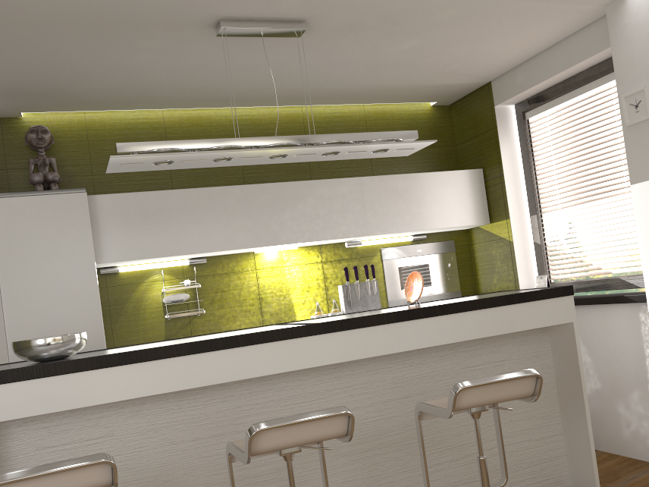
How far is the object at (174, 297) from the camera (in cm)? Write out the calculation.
Endpoints: (163, 299), (190, 295)
Actual span ≈ 18.4 cm
Apparent span = √((190 - 163)² + (299 - 295)²) = 27 px
Focal length ≈ 670 px
Depth = focal length × actual span / apparent span = 670 × 18.4 / 27 = 456.6 cm
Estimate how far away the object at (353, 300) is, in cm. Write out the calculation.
Endpoints: (339, 299), (379, 294)
Actual span ≈ 30.5 cm
Apparent span = √((379 - 339)² + (299 - 294)²) = 40 px
Depth = focal length × actual span / apparent span = 670 × 30.5 / 40 = 510.9 cm
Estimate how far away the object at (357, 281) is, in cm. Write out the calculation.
Endpoints: (355, 266), (358, 300)
Actual span ≈ 25.5 cm
Apparent span = √((358 - 355)² + (300 - 266)²) = 34 px
Depth = focal length × actual span / apparent span = 670 × 25.5 / 34 = 502.5 cm
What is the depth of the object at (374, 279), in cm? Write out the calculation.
Endpoints: (373, 264), (374, 294)
Actual span ≈ 22.2 cm
Apparent span = √((374 - 373)² + (294 - 264)²) = 30 px
Depth = focal length × actual span / apparent span = 670 × 22.2 / 30 = 495.8 cm
